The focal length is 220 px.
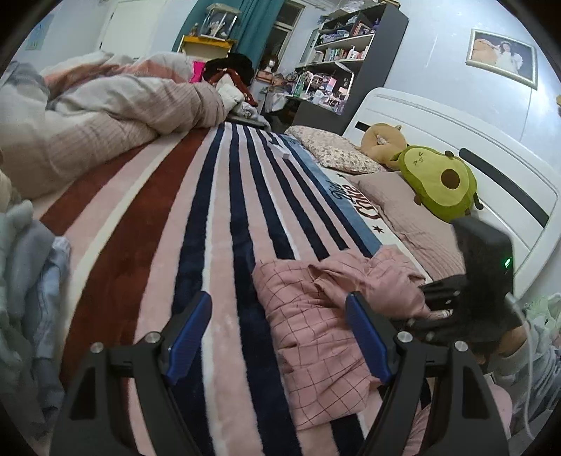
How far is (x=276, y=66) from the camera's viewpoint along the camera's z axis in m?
2.220

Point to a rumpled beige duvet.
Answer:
(105, 116)

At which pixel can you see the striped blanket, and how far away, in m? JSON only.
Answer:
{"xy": [210, 218], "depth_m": 0.342}

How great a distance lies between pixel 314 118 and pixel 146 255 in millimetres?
1473

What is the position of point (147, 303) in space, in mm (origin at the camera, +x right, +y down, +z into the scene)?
(-134, 69, 182)

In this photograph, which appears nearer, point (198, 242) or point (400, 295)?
point (400, 295)

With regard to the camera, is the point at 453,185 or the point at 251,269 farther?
the point at 453,185

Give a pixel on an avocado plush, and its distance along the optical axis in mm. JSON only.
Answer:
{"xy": [438, 182], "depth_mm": 626}

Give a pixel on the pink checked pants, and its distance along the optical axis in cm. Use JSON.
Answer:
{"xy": [326, 316], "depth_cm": 19.5}

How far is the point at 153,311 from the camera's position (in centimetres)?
17.9

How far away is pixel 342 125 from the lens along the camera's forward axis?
1.421 metres

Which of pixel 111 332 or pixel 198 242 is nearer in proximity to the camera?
pixel 111 332

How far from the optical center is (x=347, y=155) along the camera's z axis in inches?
36.48

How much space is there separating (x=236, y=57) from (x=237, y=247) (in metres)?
2.069

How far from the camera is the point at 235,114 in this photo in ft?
5.496

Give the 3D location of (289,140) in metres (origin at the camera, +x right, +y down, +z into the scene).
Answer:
(0.057, -0.534, 1.122)

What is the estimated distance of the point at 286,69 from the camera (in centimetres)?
226.6

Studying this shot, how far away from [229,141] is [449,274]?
0.850 metres

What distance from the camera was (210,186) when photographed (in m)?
0.429

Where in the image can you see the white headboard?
[456, 140]

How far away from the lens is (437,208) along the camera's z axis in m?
0.629

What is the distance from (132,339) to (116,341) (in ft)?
0.055
